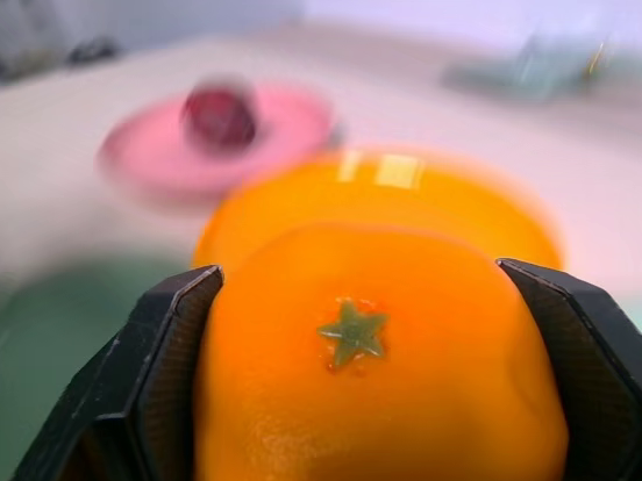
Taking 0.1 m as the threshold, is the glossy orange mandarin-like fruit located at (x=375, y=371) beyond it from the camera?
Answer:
No.
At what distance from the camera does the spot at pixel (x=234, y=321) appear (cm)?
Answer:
The spot at pixel (x=234, y=321) sits about 7.6 cm away.
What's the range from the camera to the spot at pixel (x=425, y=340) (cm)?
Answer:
The depth is 6.9 cm.
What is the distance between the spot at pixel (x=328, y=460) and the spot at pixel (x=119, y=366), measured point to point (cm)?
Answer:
Best guess: 3.1 cm.
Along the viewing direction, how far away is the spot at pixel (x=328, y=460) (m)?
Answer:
I'd say 0.061 m.
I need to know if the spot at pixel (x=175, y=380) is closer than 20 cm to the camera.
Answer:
Yes.
